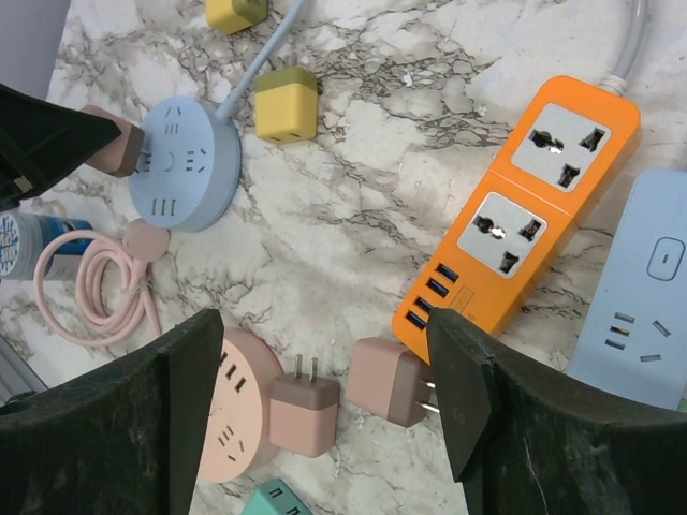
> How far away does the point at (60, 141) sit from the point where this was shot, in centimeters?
31.5 cm.
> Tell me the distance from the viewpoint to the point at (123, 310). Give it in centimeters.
41.4 cm.
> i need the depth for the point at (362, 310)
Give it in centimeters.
30.7 cm.
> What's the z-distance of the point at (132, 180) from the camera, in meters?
0.400 m.
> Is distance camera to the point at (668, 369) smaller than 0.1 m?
No.
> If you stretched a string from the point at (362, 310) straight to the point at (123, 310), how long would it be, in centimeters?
23.4 cm.
